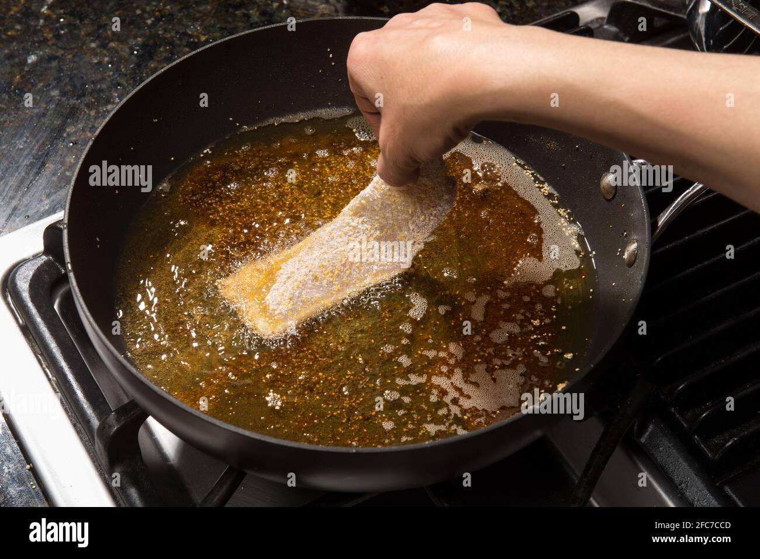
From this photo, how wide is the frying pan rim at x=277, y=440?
25.6 cm
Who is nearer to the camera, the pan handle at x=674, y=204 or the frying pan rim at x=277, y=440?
The frying pan rim
